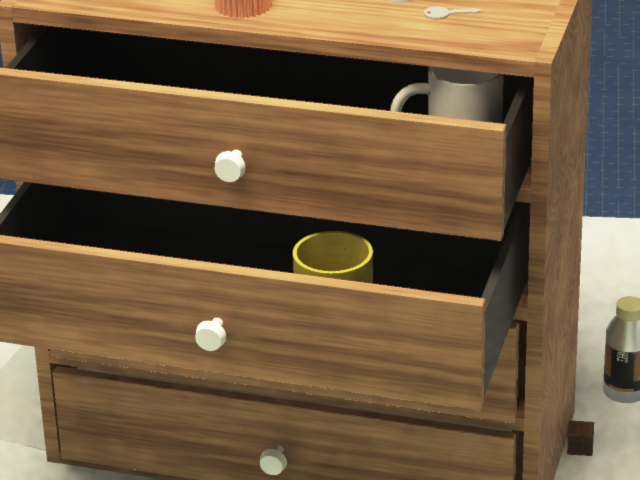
Of the bottle at x=623, y=352 and the key at x=445, y=12, the one sitting further away is the bottle.
The distance from the camera to the block at x=580, y=438 is 7.8 ft.
The distance from the camera to point x=253, y=433 is 7.5 ft.
Measured from the camera, point x=630, y=318 is 7.9 ft away.
In this image, the depth of point x=97, y=329 is roughly 6.8 ft.
Along the camera's viewing axis, point x=419, y=476 is 7.4 ft out.
